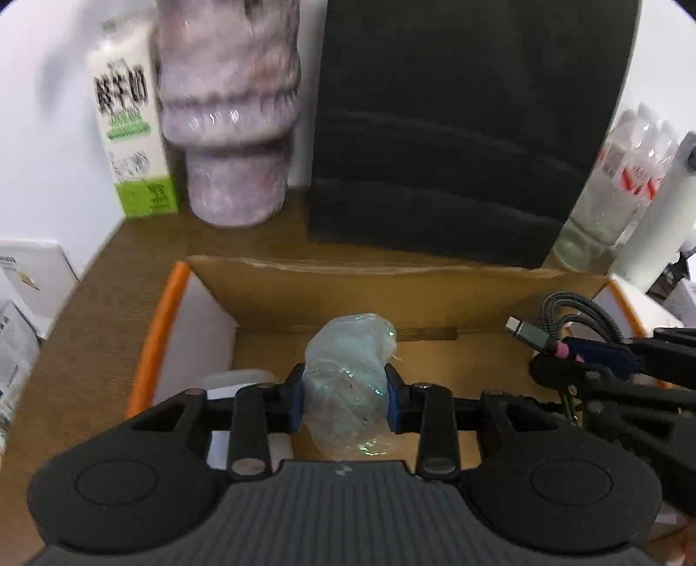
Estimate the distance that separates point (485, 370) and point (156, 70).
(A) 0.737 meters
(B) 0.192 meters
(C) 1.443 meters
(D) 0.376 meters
D
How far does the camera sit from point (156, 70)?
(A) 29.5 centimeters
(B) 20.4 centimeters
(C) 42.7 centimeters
B
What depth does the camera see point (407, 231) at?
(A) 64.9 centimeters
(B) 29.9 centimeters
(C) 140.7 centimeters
B
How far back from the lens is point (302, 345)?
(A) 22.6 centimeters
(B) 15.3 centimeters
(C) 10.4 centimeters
A
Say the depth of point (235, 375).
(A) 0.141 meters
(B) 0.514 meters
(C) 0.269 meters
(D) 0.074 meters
A
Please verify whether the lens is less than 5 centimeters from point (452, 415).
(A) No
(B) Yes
A
